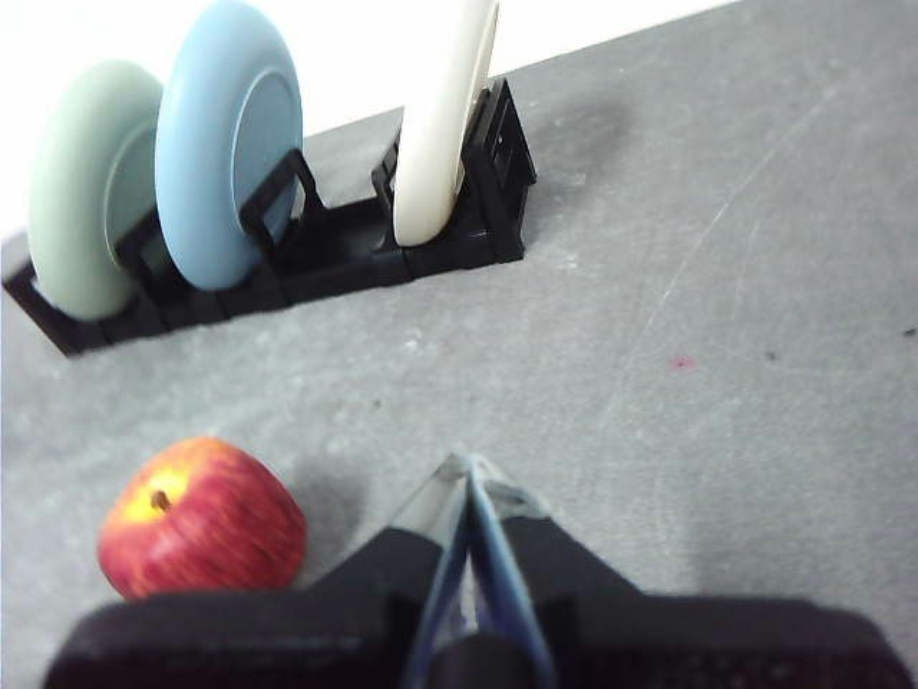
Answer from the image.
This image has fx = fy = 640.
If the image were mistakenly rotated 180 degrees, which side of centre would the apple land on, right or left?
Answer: right
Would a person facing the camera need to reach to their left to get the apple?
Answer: no
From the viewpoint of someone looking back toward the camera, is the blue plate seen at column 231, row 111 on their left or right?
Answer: right
